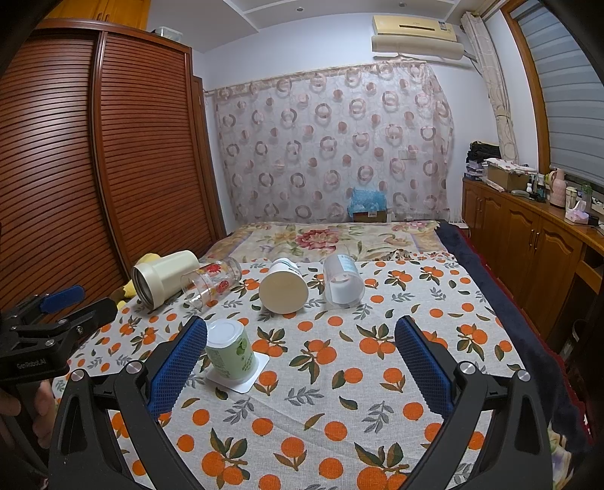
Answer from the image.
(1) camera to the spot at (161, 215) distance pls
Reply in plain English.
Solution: Measured from the camera, the spot at (161, 215) is 1.022 m away.
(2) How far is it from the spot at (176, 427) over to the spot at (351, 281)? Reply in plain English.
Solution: The vector from the spot at (176, 427) to the spot at (351, 281) has a length of 0.293 m.
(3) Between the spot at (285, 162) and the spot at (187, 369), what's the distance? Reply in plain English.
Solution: The actual distance between the spot at (285, 162) and the spot at (187, 369) is close to 2.269 m.
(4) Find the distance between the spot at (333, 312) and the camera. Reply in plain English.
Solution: From the lens, the spot at (333, 312) is about 0.329 m away.
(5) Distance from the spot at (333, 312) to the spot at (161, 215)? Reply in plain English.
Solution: Measured in 3D, the distance from the spot at (161, 215) to the spot at (333, 312) is 1.068 m.
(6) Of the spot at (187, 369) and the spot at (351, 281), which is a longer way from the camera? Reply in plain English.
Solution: Of the spot at (187, 369) and the spot at (351, 281), the more remote from the camera is the spot at (351, 281).
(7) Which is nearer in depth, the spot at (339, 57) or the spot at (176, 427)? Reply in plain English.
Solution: Weighing the spot at (339, 57) against the spot at (176, 427) for camera distance, the nearer is the spot at (176, 427).
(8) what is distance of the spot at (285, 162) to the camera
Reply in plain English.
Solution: The range from the camera to the spot at (285, 162) is 2.142 m.
